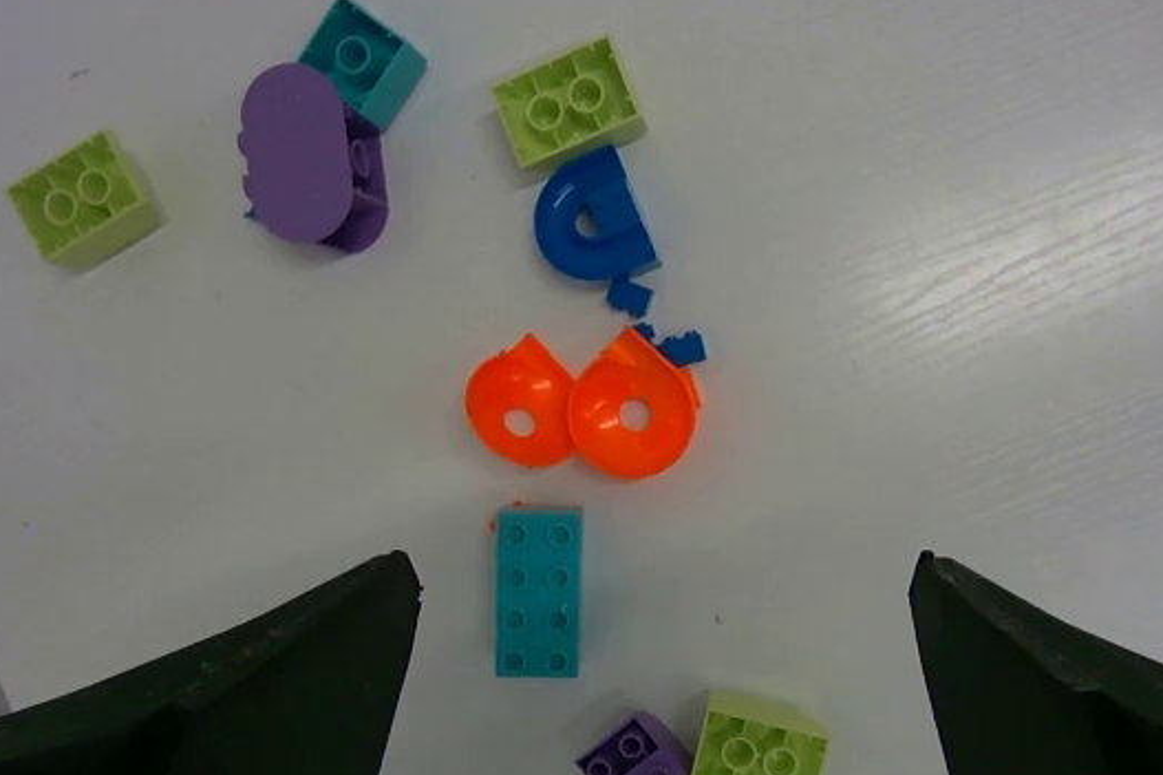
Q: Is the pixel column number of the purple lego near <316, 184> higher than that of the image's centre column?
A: no
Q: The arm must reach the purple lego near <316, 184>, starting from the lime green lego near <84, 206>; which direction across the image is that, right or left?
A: right
